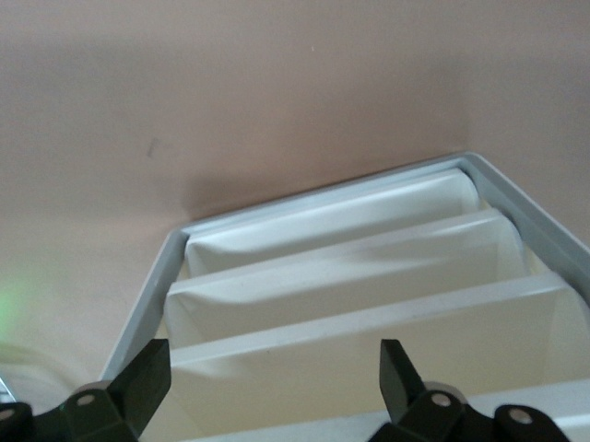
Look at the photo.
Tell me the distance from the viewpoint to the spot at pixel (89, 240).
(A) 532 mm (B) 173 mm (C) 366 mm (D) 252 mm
C
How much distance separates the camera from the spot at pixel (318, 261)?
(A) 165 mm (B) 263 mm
B
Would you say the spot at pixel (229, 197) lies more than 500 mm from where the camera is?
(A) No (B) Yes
A
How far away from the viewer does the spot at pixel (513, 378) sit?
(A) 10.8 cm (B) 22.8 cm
B
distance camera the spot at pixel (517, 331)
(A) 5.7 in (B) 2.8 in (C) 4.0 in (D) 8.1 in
D
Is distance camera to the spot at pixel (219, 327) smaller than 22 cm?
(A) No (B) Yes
A
